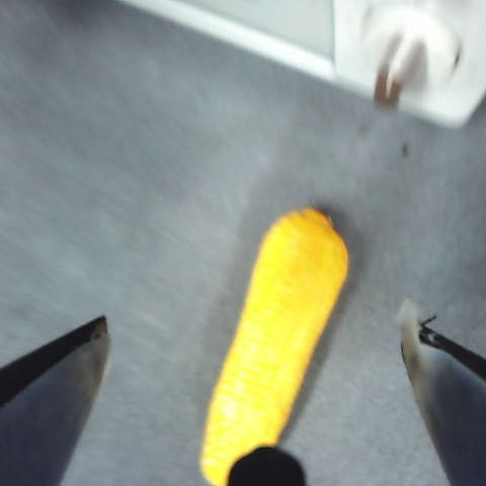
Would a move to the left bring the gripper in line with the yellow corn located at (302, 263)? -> no
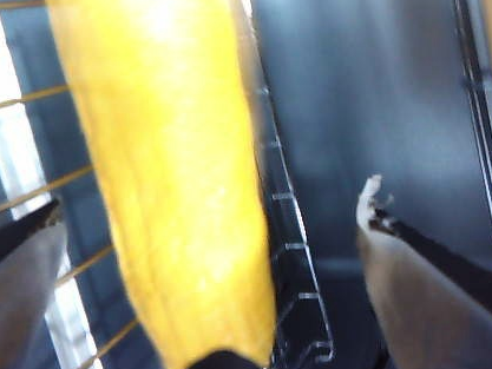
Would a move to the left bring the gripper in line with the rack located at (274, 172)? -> no
